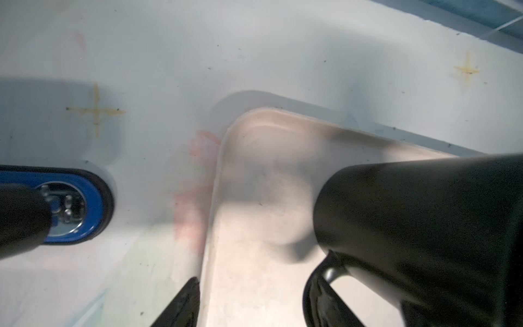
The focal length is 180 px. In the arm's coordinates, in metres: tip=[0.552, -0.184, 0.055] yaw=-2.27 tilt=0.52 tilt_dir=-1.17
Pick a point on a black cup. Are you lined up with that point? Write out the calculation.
Black cup: pixel (418, 225)
Going straight down, the gripper lands at: (239, 252)
Error right in the picture ~ 0.062 m
Error up in the picture ~ 0.032 m
Picture right, in the arm's axes = (cos(yaw), sin(yaw)) = (cos(-2.27), sin(-2.27)) = (-0.644, -0.765)
Picture up, in the arm's axes = (-sin(yaw), cos(yaw)) = (0.765, -0.644)
Move = error right * picture right + error up * picture up = 0.062 * (-0.644, -0.765) + 0.032 * (0.765, -0.644) = (-0.015, -0.068) m
New position = tip + move = (0.552, -0.184) + (-0.015, -0.068) = (0.537, -0.252) m
Length of the move = sqrt((-0.015)**2 + (-0.068)**2) = 0.070 m
Lined up (within 0.02 m)? 0.070 >= 0.02, so no
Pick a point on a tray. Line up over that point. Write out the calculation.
Tray: pixel (282, 150)
Going straight down, the gripper lands at: (239, 252)
Error right in the picture ~ 0.032 m
Error up in the picture ~ 0.069 m
Picture right, in the arm's axes = (cos(yaw), sin(yaw)) = (cos(-2.27), sin(-2.27)) = (-0.644, -0.765)
Picture up, in the arm's axes = (-sin(yaw), cos(yaw)) = (0.765, -0.644)
Move = error right * picture right + error up * picture up = 0.032 * (-0.644, -0.765) + 0.069 * (0.765, -0.644) = (0.032, -0.069) m
New position = tip + move = (0.552, -0.184) + (0.032, -0.069) = (0.584, -0.253) m
Length of the move = sqrt(0.032**2 + (-0.069)**2) = 0.076 m
Lined up to begin with (within 0.02 m)? 0.076 >= 0.02, so no
